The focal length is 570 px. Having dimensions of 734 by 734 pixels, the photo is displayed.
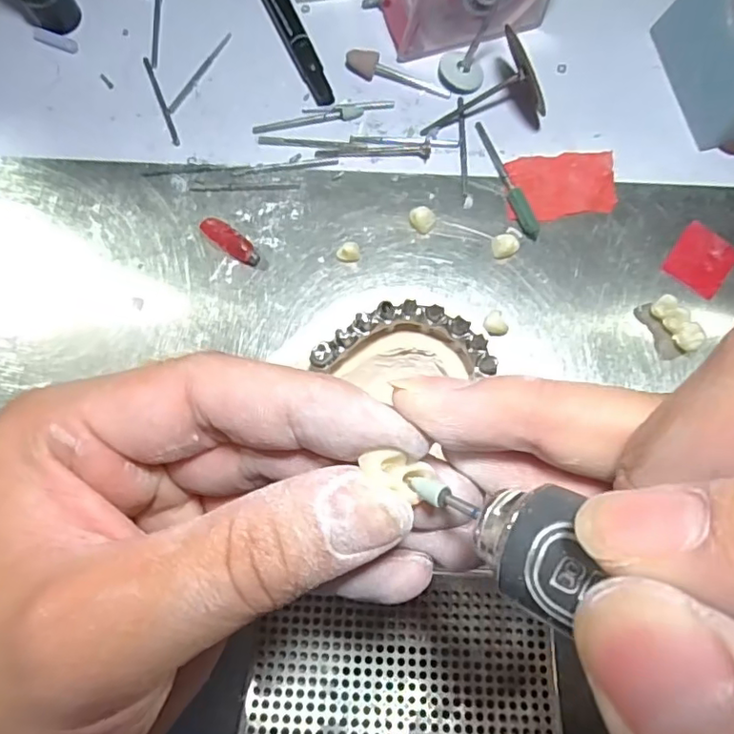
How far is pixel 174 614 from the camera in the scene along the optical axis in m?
0.101

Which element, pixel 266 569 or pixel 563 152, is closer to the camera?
pixel 266 569

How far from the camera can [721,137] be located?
0.739 ft

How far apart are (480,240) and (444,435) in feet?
0.456

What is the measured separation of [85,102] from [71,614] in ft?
0.721

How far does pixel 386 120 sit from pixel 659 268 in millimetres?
124

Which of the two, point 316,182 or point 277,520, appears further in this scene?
point 316,182

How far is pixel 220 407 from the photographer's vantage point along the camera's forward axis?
0.116 m

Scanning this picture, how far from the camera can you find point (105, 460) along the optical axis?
12.1 cm

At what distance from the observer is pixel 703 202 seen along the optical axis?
22.6cm

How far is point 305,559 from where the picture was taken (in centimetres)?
10.7

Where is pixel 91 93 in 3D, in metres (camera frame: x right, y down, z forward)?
(-0.116, -0.115, 0.241)

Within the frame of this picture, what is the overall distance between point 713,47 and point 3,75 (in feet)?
0.948

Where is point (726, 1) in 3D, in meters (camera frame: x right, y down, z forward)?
(0.130, -0.132, 0.207)

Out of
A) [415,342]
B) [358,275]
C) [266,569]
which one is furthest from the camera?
[358,275]

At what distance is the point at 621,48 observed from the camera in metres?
0.243

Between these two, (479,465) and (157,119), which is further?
(157,119)

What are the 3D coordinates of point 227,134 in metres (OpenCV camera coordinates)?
(-0.058, -0.096, 0.237)

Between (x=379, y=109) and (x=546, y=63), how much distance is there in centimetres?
7.3

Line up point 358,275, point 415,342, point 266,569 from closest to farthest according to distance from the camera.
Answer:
point 266,569
point 415,342
point 358,275

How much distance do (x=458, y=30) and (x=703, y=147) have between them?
0.111m

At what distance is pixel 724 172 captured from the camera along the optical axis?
23.1 centimetres

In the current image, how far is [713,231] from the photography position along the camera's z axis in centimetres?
22.3
